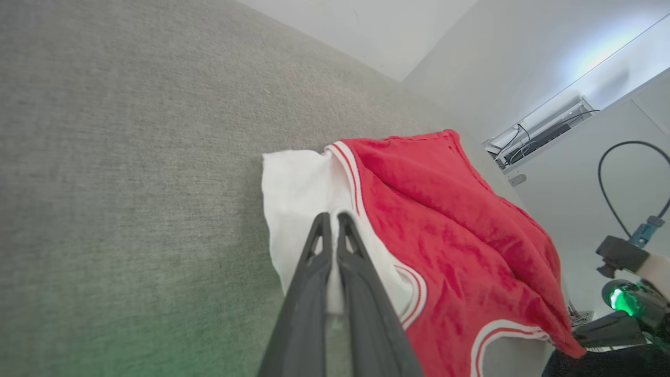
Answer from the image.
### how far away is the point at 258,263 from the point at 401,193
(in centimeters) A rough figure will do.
Just about 13 centimeters.

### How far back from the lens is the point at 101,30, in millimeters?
I'd say 146 millimeters.

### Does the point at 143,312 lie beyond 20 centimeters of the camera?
no

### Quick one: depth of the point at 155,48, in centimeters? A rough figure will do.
The point at 155,48 sits about 16 centimeters away.

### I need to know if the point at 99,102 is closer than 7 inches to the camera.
yes

